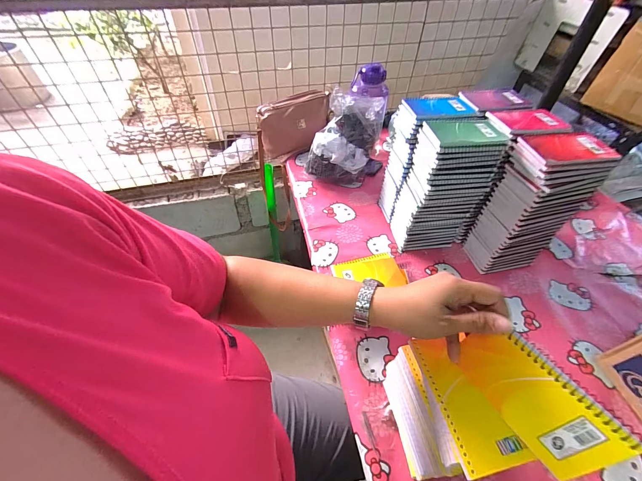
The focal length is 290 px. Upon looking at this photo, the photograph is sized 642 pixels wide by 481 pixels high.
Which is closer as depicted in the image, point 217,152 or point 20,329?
point 20,329

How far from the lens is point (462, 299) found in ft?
0.923

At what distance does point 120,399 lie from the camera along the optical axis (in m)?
0.171

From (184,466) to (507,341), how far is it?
283 mm

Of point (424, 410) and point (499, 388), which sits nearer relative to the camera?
point (499, 388)

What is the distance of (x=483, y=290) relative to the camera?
0.277m

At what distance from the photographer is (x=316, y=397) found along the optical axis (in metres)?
0.524

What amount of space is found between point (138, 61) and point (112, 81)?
99 millimetres

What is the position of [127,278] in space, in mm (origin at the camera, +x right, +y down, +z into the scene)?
(-140, 27, 209)

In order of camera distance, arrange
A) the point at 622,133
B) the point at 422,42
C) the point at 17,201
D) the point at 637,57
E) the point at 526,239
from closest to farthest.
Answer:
the point at 17,201
the point at 526,239
the point at 637,57
the point at 622,133
the point at 422,42

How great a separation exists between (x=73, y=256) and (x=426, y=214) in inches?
22.93

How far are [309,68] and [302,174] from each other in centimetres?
37.5

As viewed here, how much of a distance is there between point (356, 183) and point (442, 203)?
32.5 centimetres

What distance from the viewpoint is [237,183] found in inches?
46.48

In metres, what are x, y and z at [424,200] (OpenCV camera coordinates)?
(0.211, -0.081, 0.584)

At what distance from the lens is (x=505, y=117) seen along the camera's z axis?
59.7cm

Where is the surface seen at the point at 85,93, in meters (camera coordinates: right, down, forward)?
(-0.661, -0.413, 0.809)

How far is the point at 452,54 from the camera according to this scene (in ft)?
3.415

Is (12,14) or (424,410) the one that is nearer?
(424,410)

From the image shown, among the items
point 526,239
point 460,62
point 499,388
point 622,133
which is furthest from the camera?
point 460,62

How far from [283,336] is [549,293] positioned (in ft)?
3.242

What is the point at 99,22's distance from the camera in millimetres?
704

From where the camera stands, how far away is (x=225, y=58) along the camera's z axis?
0.847 meters
